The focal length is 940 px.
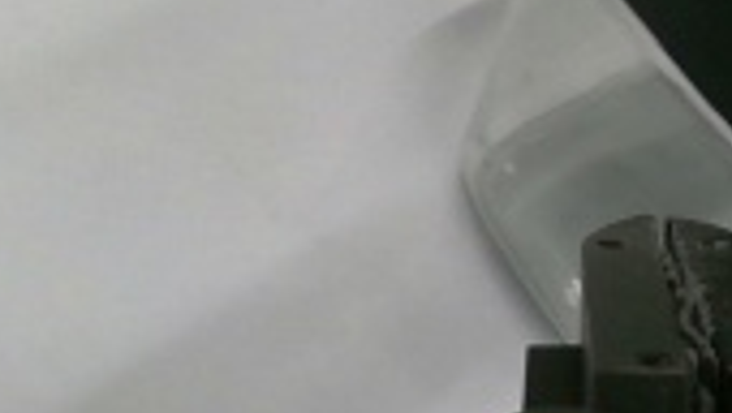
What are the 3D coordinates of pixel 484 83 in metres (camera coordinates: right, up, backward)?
(0.022, 0.022, -0.172)

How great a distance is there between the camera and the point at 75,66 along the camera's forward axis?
178 millimetres

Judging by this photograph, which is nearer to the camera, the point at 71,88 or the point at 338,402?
the point at 338,402

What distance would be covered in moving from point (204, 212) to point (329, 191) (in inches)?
0.83

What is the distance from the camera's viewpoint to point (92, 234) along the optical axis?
0.161 metres

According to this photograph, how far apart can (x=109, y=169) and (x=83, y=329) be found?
0.095 feet

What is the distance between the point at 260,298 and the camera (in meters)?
0.157

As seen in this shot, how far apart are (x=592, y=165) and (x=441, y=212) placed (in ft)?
0.103

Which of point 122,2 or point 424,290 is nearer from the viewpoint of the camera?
point 424,290

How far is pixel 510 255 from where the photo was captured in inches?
6.51

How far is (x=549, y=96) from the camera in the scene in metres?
0.153

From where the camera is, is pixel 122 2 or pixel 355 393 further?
pixel 122 2

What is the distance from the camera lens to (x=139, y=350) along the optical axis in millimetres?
151

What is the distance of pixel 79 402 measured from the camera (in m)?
0.146

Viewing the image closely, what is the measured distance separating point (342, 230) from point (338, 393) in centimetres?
3.0

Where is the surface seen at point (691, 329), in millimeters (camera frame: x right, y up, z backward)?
(30, -11, -83)

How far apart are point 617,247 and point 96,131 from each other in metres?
0.102

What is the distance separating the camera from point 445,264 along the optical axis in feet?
0.540

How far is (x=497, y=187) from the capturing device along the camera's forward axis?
0.170 meters

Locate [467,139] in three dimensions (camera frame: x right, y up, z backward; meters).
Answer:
(0.019, 0.012, -0.177)

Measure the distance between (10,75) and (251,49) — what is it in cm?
4.0
